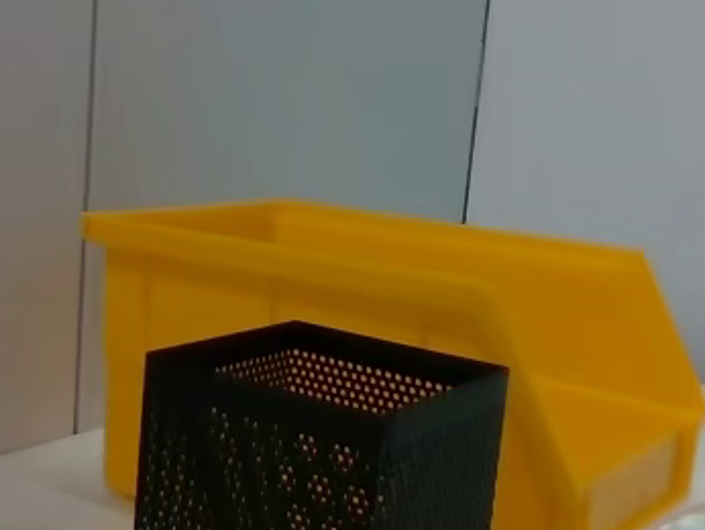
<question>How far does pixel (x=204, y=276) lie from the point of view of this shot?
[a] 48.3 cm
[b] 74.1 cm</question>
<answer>a</answer>
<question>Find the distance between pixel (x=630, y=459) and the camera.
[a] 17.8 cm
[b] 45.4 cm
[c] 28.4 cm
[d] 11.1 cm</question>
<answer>b</answer>
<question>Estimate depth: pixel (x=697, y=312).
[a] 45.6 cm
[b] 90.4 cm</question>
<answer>b</answer>
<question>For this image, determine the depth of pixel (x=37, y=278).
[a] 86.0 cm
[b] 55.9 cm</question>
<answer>b</answer>
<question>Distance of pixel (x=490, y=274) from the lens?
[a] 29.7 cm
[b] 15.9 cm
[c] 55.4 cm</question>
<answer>c</answer>
